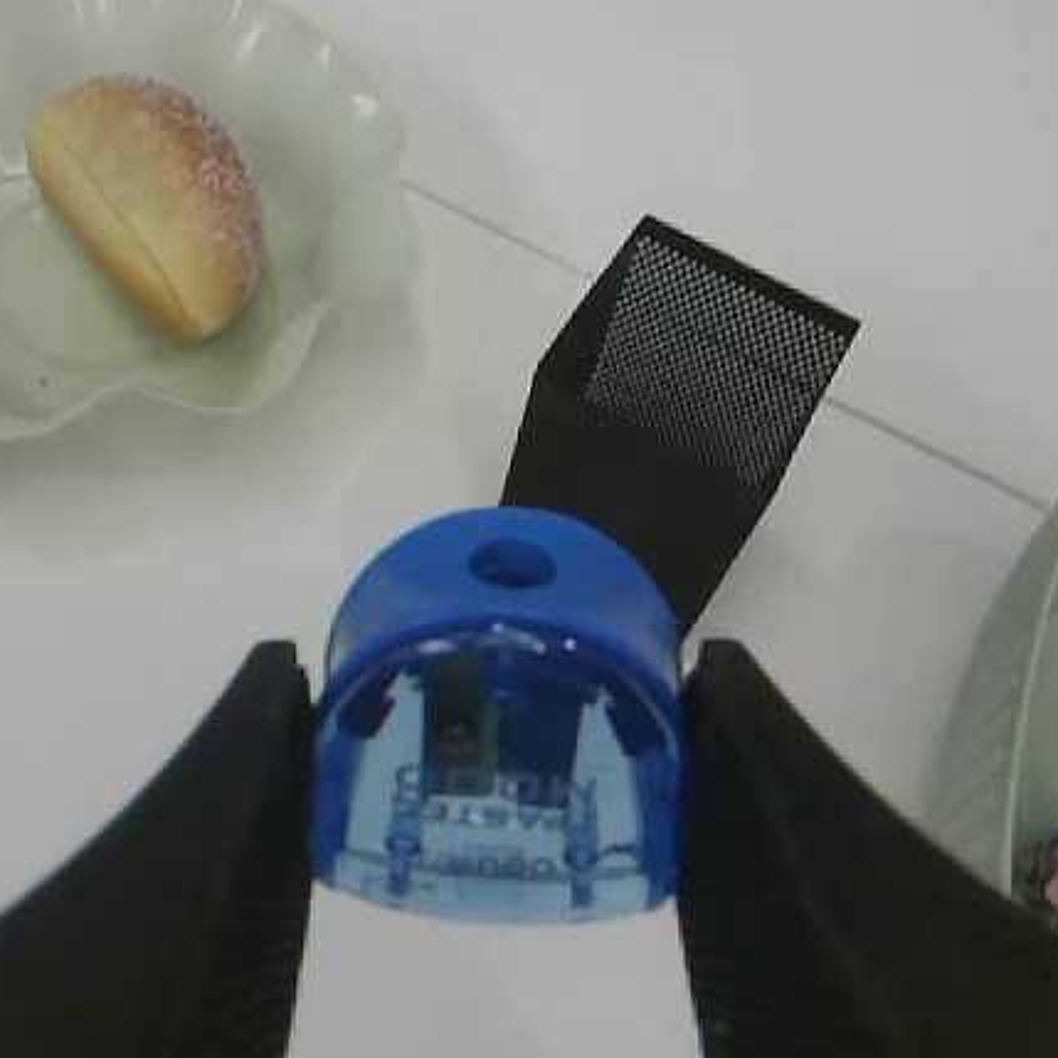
The real-world width of the blue pencil sharpener is close to 3.2 cm.
From the viewpoint of this photo, the blue pencil sharpener is 10.9 cm away.
